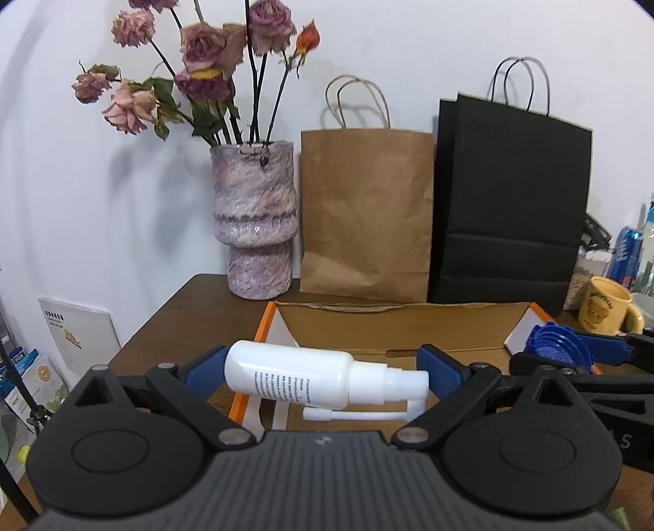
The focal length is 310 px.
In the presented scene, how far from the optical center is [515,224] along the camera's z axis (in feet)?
1.265

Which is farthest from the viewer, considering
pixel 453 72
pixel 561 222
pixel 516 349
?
pixel 453 72

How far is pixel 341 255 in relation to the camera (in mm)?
487

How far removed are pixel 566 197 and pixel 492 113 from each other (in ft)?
0.578

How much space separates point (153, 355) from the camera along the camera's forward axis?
340 mm

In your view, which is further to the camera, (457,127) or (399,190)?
(399,190)

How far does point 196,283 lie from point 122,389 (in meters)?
0.501

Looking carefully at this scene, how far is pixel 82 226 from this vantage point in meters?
0.599

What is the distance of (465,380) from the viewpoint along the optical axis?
9.5cm

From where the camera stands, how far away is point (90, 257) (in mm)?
634

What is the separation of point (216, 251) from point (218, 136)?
9.73 inches

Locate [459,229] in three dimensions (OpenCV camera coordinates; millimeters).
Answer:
(192, -61, 401)

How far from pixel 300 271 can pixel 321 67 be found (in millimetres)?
364

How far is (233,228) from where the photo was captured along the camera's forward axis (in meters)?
0.420

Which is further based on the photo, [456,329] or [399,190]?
[399,190]

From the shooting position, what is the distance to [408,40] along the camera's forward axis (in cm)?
38.7

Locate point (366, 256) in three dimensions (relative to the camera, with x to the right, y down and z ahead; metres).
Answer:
(0.065, -0.025, 0.472)

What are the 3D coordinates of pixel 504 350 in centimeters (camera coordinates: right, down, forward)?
(24.3, 10.5, 35.2)

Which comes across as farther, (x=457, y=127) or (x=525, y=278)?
(x=525, y=278)

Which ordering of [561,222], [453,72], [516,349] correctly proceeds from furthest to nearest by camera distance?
1. [453,72]
2. [561,222]
3. [516,349]

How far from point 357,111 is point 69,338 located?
43.67 inches

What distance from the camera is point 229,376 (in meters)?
0.136

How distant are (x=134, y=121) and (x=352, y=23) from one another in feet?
1.235
